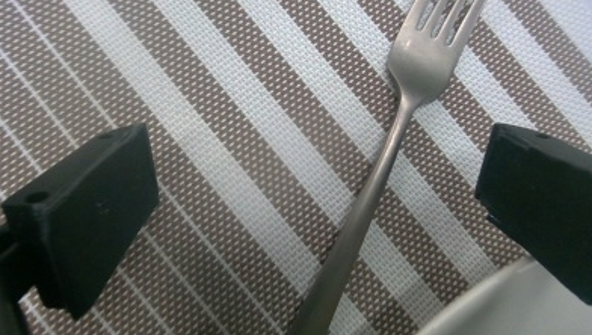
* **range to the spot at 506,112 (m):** 0.118
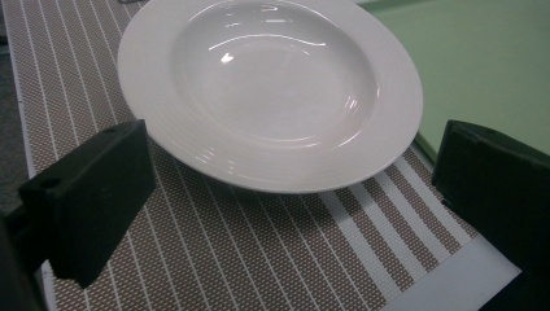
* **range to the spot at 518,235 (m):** 0.069
